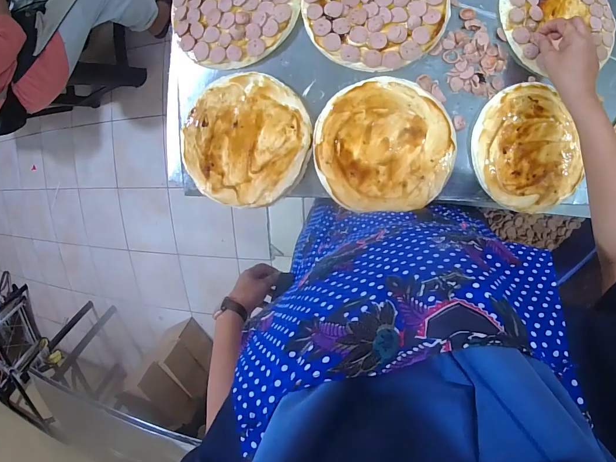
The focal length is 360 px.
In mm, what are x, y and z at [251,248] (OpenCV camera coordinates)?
(-234, 71, 1467)

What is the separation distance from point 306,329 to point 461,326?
98mm

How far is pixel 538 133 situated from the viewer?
1.389 ft

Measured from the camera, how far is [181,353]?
151.4cm

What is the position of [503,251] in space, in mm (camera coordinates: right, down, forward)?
(152, 18, 250)

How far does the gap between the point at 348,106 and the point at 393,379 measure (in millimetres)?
379

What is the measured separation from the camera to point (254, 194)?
528 millimetres

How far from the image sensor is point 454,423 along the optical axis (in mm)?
151

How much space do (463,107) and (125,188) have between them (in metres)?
1.515

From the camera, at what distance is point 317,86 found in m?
0.480

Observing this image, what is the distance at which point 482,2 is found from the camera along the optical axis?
0.390m

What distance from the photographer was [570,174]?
427 mm

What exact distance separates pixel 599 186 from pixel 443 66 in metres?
0.268

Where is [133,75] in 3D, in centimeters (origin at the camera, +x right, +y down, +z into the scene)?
(-77.3, -61.3, 127.2)

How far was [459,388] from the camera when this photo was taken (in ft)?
0.561

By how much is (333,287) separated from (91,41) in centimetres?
156.7

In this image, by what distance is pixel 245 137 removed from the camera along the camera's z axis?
1.659 feet
